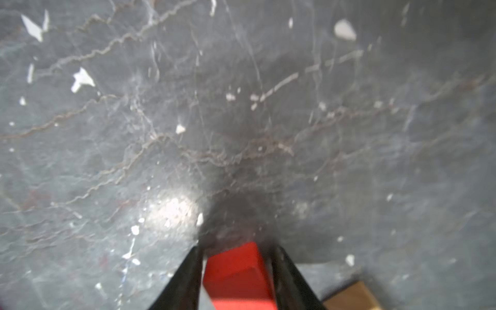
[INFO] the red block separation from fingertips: 14 millimeters
